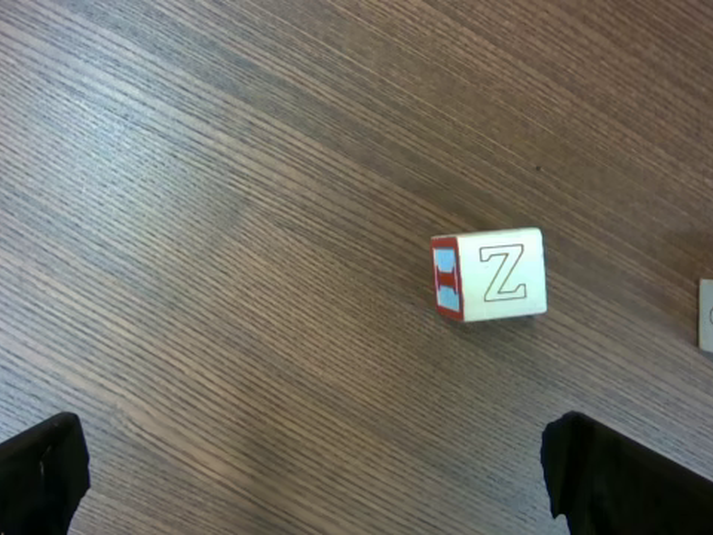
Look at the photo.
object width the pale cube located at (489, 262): 3.7 centimetres
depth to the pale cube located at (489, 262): 16.3 centimetres
